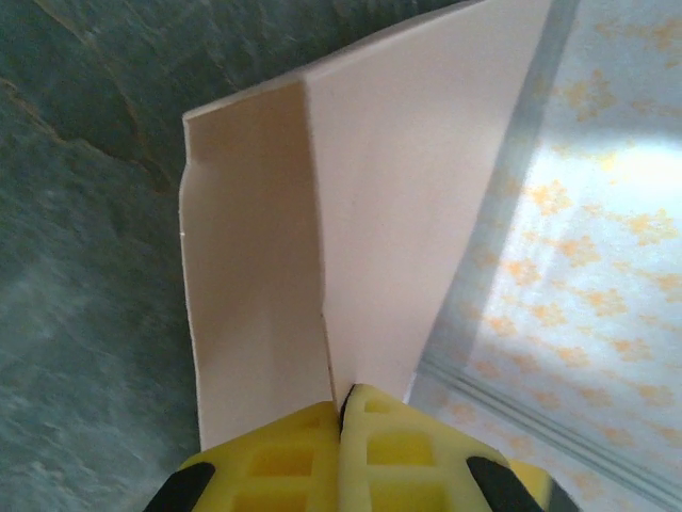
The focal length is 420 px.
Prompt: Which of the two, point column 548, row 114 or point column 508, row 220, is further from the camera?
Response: Point column 508, row 220.

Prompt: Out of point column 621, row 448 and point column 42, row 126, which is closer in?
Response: Point column 42, row 126.

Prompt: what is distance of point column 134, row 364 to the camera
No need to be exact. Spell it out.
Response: Twelve centimetres.

